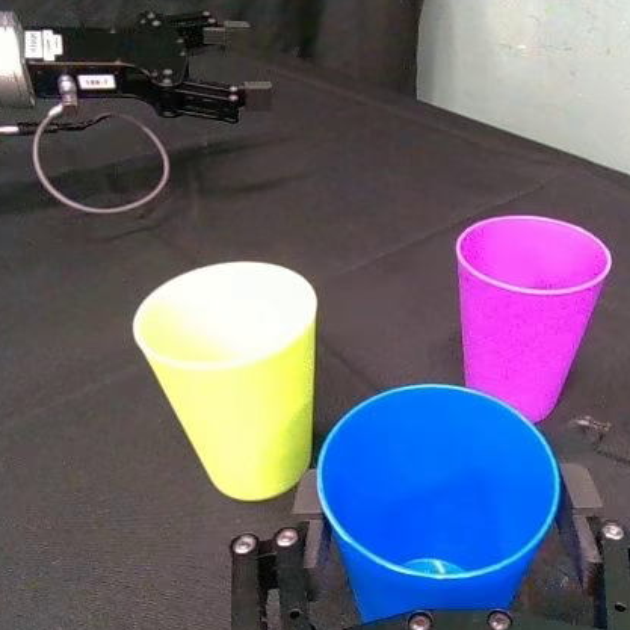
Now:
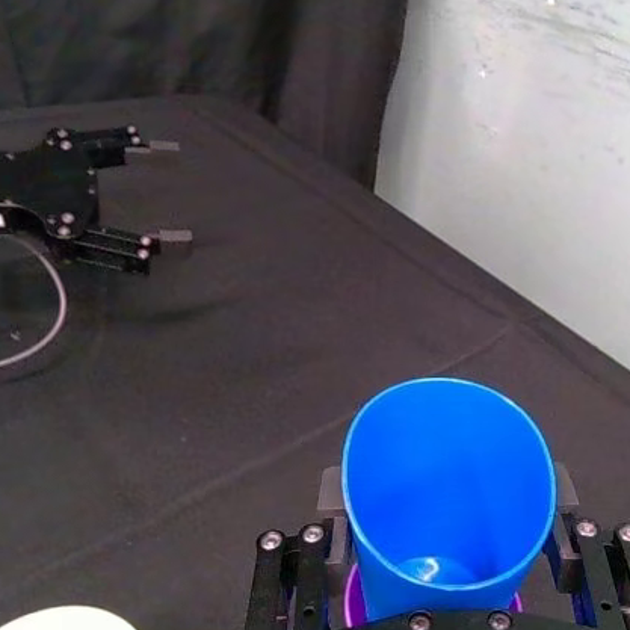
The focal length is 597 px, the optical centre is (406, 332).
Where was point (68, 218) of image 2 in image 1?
[168, 72]
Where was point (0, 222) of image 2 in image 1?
[112, 84]
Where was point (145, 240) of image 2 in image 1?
[234, 89]
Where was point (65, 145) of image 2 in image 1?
[155, 23]
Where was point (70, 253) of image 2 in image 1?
[171, 104]
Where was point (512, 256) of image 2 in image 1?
hidden
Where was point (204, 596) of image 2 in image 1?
[322, 347]
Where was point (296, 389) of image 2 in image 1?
[373, 223]
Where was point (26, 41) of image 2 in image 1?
[89, 8]
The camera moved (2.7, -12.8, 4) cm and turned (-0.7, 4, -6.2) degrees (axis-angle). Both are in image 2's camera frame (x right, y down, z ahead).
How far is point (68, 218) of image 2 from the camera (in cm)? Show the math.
In image 1: (168, 72)
Lens distortion: small
Without the rotation = (168, 72) rotated by (0.7, -4, 6.2) degrees = (148, 28)
Parallax in y = 28 - 218 = -190 px
Pixels from centre = 28 - 332 = -304 px
Depth = (focal length * move down - pixels from centre * move ahead) / parallax = (597 * (-12.8) - (-304) * 4) / (-190) = (-7641.6 - (-1216)) / (-190) = -6425.6 / (-190) = 33.8 cm
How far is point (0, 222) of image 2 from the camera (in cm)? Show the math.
In image 1: (112, 84)
Lens distortion: small
Without the rotation = (112, 84) rotated by (0.7, -4, 6.2) degrees = (87, 32)
Parallax in y = 32 - 222 = -190 px
Pixels from centre = 32 - 332 = -300 px
Depth = (focal length * move down - pixels from centre * move ahead) / parallax = (597 * (-12.8) - (-300) * 4) / (-190) = (-7641.6 - (-1200)) / (-190) = -6441.6 / (-190) = 33.9 cm
